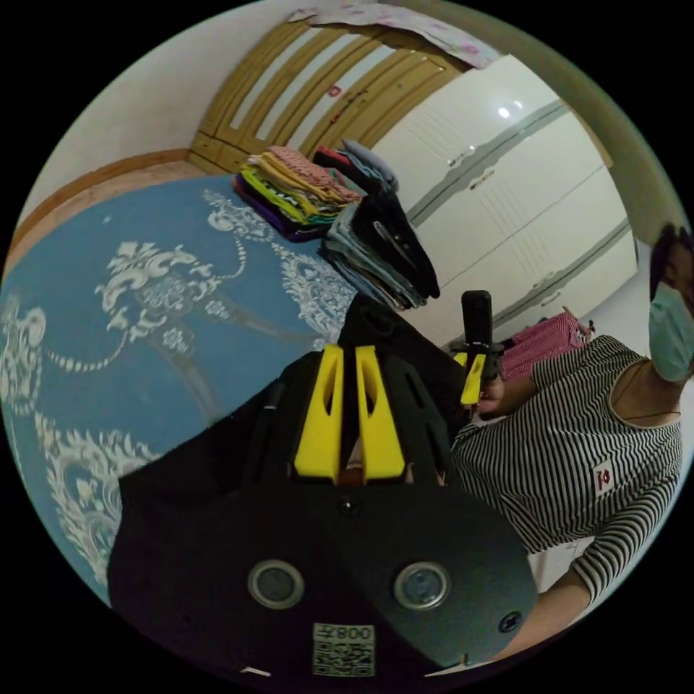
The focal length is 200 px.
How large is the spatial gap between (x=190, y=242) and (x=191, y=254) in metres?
0.054

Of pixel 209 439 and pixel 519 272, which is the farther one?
pixel 519 272

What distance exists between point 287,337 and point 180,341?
24.6 cm

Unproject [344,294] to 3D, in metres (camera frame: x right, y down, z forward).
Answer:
(-0.026, -0.218, 0.732)

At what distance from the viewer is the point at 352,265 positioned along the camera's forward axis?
2.440 ft

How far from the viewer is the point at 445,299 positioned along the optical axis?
1.747 m

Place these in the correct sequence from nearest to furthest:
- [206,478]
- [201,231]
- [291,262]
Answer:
[206,478] → [201,231] → [291,262]

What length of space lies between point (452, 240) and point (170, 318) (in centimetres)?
176.2

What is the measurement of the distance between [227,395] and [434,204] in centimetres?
168.5

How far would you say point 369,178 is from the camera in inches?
35.82

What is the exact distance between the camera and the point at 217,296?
1.314 ft

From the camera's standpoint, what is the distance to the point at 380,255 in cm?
66.4

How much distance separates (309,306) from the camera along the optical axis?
585 mm

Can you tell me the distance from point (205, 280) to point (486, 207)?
5.733ft

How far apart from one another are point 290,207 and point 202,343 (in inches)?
22.17

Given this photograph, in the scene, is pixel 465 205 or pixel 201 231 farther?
pixel 465 205

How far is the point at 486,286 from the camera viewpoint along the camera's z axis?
4.972 feet

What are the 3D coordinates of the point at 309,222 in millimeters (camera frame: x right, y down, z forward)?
(-151, -474, 635)

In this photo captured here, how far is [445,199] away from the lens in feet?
3.721

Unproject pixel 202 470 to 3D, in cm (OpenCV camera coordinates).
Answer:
(-22.0, 17.2, 22.2)

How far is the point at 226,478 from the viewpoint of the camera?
0.242m

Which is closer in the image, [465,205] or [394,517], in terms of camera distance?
[394,517]

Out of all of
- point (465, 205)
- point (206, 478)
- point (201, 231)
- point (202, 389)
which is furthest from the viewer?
point (465, 205)
